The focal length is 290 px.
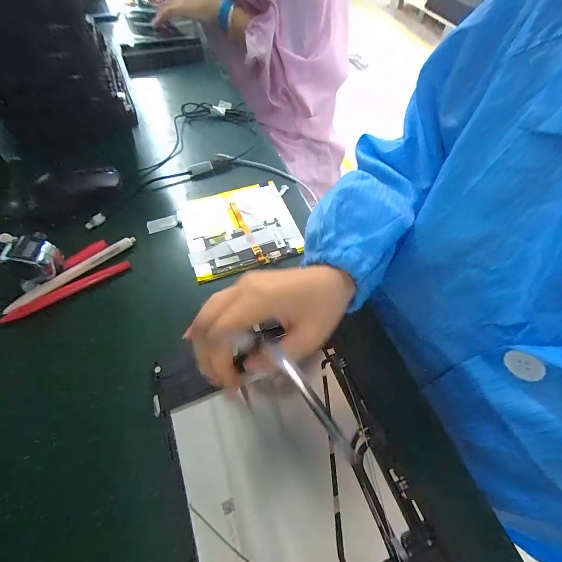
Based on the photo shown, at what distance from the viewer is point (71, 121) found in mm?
405

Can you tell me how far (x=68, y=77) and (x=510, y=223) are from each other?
1.733 ft

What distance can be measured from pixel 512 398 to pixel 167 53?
2.421 ft

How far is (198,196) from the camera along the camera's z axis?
1.279 feet

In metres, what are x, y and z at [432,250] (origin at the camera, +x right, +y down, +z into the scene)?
(0.114, -0.023, 0.222)

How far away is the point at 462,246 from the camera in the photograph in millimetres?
206

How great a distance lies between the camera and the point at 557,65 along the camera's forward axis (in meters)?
0.155

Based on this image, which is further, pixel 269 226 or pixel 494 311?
pixel 269 226

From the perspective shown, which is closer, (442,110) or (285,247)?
(442,110)

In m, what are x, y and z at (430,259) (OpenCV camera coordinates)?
(0.114, -0.017, 0.224)

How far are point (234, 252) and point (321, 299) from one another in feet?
0.520

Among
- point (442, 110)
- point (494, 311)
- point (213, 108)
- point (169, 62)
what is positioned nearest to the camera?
point (494, 311)

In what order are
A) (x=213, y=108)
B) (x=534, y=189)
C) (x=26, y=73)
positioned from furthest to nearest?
(x=213, y=108)
(x=26, y=73)
(x=534, y=189)

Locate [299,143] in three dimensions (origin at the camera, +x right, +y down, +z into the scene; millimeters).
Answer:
(50, -370, 794)

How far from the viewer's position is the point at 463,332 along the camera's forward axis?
21.5cm

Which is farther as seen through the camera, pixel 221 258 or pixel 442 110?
pixel 221 258

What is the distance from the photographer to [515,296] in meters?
0.178

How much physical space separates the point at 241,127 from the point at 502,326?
17.52 inches

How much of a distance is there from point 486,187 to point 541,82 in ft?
0.188

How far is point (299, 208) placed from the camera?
383 mm

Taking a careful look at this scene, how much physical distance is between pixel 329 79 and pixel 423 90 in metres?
0.418

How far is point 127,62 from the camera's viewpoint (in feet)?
1.871

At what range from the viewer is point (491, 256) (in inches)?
7.51
